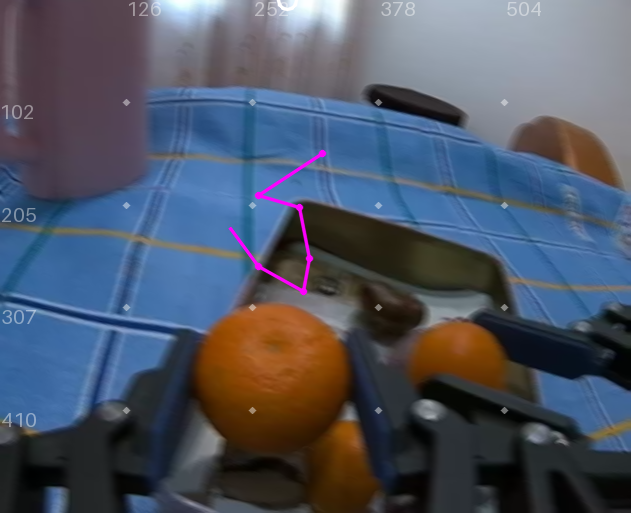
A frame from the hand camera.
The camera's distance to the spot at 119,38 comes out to 23 centimetres.
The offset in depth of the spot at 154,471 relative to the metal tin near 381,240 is -19 centimetres.
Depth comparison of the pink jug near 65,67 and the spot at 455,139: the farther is the spot at 455,139.
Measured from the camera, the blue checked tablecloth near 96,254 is 22 centimetres away.
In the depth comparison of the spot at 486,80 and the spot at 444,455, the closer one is the spot at 444,455.
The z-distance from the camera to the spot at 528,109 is 214 centimetres.
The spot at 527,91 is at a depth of 209 centimetres.
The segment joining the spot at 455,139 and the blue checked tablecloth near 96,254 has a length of 43 centimetres.
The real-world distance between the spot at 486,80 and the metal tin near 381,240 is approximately 251 centimetres.
